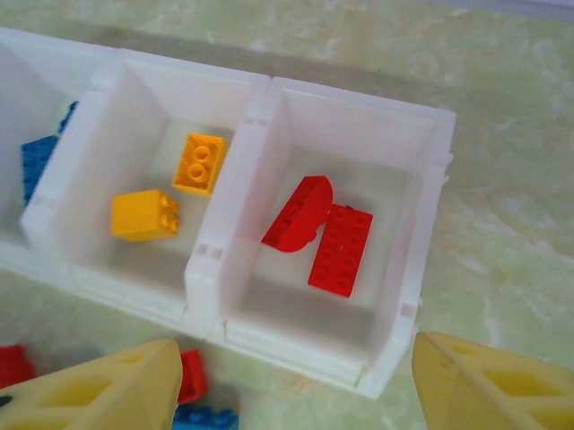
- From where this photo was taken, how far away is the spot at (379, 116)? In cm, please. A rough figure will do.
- I'd estimate 23 cm.
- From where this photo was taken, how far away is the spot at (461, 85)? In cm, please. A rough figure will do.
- 30 cm, roughly.
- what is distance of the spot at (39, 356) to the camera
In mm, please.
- Estimated at 282 mm.
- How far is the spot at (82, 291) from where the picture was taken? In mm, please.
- The spot at (82, 291) sits about 256 mm away.
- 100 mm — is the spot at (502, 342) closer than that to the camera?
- no
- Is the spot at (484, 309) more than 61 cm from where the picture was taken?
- no
